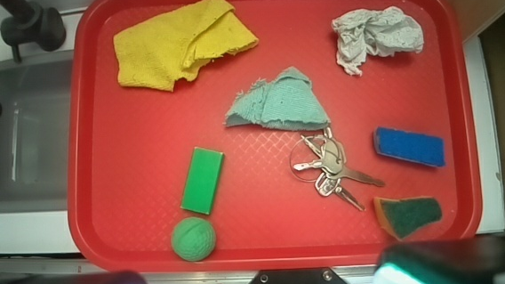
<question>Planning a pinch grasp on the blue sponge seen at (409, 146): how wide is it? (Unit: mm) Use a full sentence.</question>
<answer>The physical width of the blue sponge seen at (409, 146) comes out to 29 millimetres.</answer>
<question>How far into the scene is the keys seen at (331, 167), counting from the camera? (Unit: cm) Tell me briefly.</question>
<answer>The keys seen at (331, 167) sits 29.3 centimetres from the camera.</answer>
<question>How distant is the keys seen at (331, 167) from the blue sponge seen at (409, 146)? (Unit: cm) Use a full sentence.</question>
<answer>The straight-line distance between the blue sponge seen at (409, 146) and the keys seen at (331, 167) is 7.7 centimetres.</answer>
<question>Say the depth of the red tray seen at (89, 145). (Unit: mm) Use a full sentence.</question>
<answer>Seen from the camera, the red tray seen at (89, 145) lies at a depth of 293 millimetres.</answer>
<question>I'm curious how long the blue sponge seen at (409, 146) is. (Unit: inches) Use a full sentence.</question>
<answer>Tip to tip, the blue sponge seen at (409, 146) measures about 2.8 inches.</answer>
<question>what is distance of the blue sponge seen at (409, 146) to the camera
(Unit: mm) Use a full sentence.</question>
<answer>The distance from the camera to the blue sponge seen at (409, 146) is 279 millimetres.</answer>
